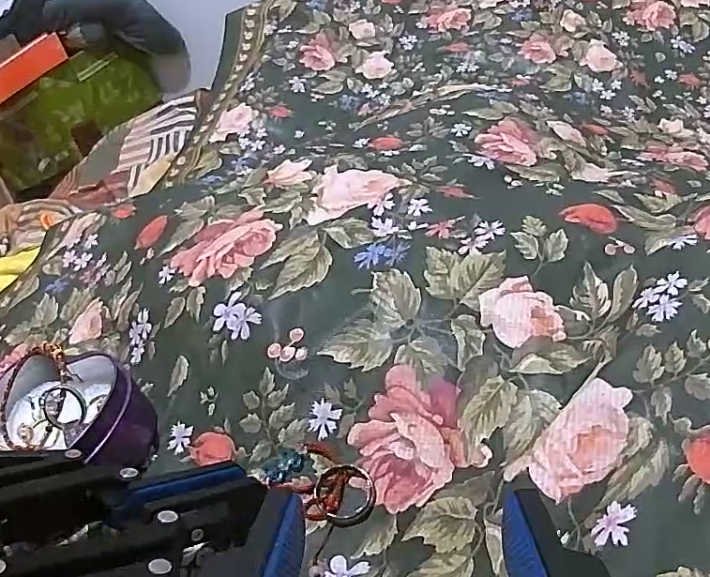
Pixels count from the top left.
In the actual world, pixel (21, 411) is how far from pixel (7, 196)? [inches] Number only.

69.6

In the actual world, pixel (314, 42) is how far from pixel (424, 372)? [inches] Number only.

22.4

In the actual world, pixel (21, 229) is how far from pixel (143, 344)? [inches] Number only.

32.4

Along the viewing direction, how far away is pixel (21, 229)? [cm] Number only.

93.3

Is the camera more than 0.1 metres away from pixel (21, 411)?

yes

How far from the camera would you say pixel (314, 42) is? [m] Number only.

0.670

